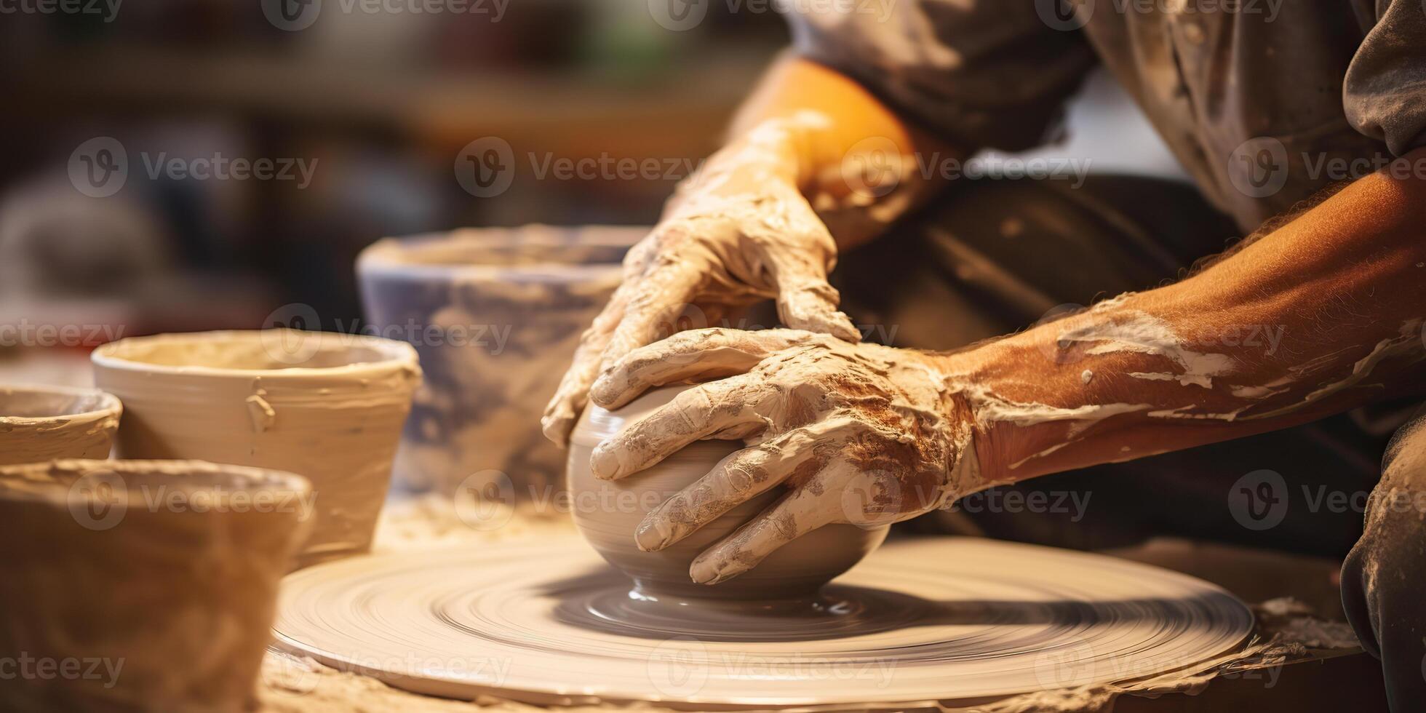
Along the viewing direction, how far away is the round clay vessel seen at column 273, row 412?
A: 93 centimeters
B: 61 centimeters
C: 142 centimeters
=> A
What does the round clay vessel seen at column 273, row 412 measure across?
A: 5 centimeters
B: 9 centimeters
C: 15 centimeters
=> C
